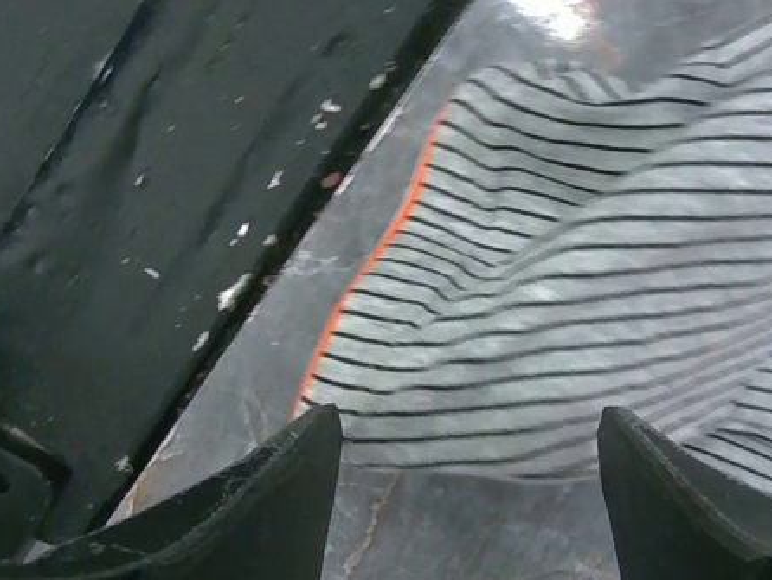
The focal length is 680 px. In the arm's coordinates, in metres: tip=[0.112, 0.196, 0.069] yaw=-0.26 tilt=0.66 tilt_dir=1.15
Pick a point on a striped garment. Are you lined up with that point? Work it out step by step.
Striped garment: at (765, 251)
Going straight down, the gripper lands at: (454, 387)
Error right in the picture ≈ 0.084 m
Error up in the picture ≈ 0.034 m
Picture right, in the arm's axes = (cos(yaw), sin(yaw)) = (cos(-0.26), sin(-0.26)) = (0.966, -0.257)
Picture up, in the arm's axes = (-sin(yaw), cos(yaw)) = (0.257, 0.966)
Move = error right × picture right + error up × picture up = 0.084 × (0.966, -0.257) + 0.034 × (0.257, 0.966) = (0.090, 0.011) m
Target = tip + move = (0.112, 0.196) + (0.090, 0.011) = (0.202, 0.207) m
Length of the move = √(0.090² + 0.011²) = 0.091 m
Lined up (within 0.02 m)? 0.091 ≥ 0.02, so no
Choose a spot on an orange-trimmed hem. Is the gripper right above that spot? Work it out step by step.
Orange-trimmed hem: at (400, 219)
Going straight down, the gripper lands at: (454, 387)
Error right in the picture ≈ -0.012 m
Error up in the picture ≈ 0.042 m
Picture right, in the arm's axes = (cos(yaw), sin(yaw)) = (cos(-0.26), sin(-0.26)) = (0.966, -0.257)
Picture up, in the arm's axes = (-sin(yaw), cos(yaw)) = (0.257, 0.966)
Move = error right × picture right + error up × picture up = -0.012 × (0.966, -0.257) + 0.042 × (0.257, 0.966) = (-0.001, 0.044) m
Target = tip + move = (0.112, 0.196) + (-0.001, 0.044) = (0.111, 0.240) m
Length of the move = √((-0.001)² + 0.044²) = 0.044 m
Lined up (within 0.02 m)? 0.044 ≥ 0.02, so no
